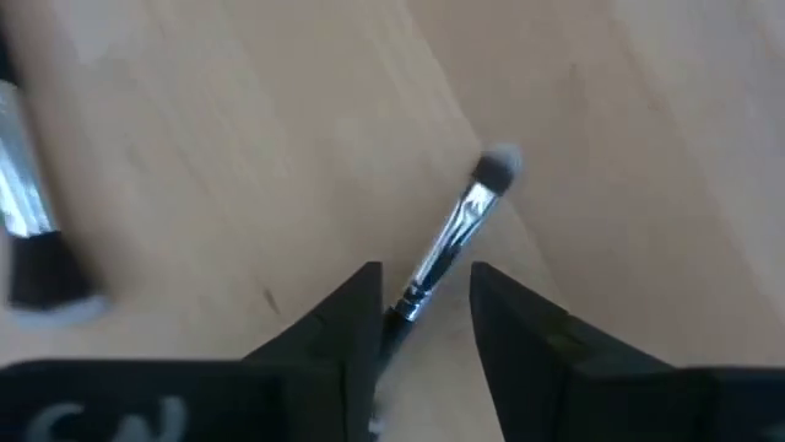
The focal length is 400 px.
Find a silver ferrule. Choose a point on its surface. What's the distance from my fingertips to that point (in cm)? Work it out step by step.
Where the fingertips would meet: at (428, 288), depth ≈ 10.9 cm
Silver ferrule: at (478, 200), depth ≈ 10.8 cm
Forward = object depth − fingertip depth = 10.8 − 10.9 = -0.1 cm
Right of the fingertips ≈ 1.3 cm
Down from the fingertips ≈ -2.4 cm
Total distance = √(forward² + right² + down²) = √((-0.1)² + 1.3² + (-2.4)²) = 2.7 cm
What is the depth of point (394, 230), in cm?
10.9
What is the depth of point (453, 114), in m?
0.108
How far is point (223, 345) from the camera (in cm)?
11.1
